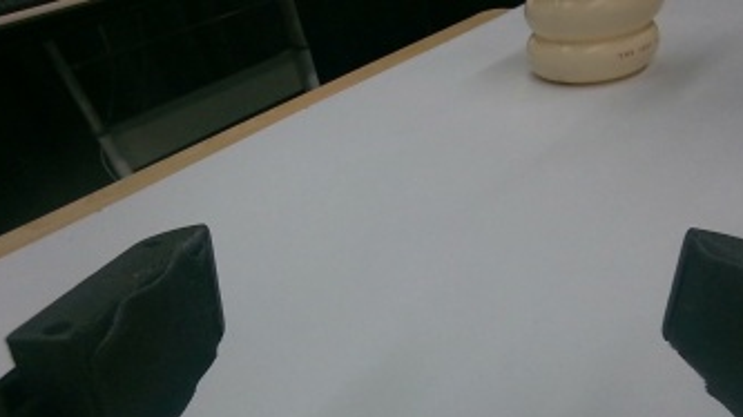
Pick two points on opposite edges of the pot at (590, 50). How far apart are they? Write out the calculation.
Actual size ≈ 9.7 cm
Edge pixels: (529, 42), (657, 42)
Size in the image = 657 − 529 = 128 px
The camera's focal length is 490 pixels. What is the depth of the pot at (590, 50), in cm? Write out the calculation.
Depth = focal length × actual size ÷ size in the image = 490 × 9.7 ÷ 128 = 37.1 cm
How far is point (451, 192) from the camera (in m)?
0.299
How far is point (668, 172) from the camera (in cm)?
27.4
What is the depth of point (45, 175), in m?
1.576
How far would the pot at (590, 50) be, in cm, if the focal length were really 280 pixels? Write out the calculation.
Depth = focal length × actual size ÷ size in the image = 280 × 9.7 ÷ 128 = 21.2 cm
